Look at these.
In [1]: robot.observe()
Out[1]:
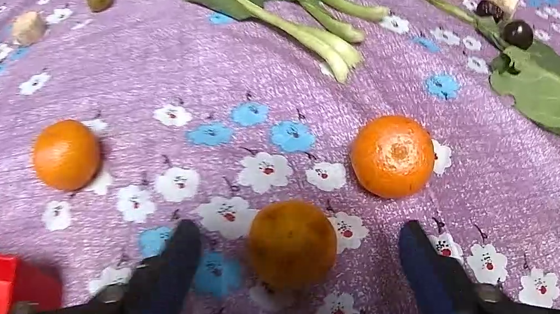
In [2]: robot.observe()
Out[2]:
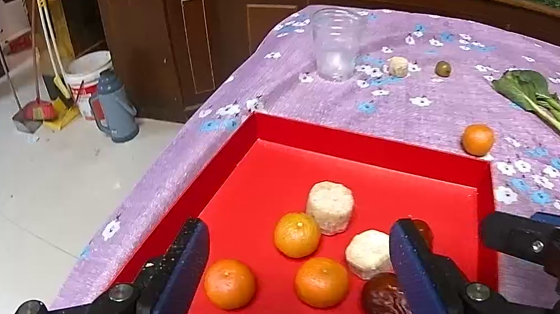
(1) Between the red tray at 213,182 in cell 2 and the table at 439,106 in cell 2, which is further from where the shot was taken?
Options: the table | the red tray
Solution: the table
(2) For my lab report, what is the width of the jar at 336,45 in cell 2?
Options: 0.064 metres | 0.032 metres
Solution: 0.064 metres
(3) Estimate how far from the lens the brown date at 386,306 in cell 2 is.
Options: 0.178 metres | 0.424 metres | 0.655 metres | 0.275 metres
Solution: 0.178 metres
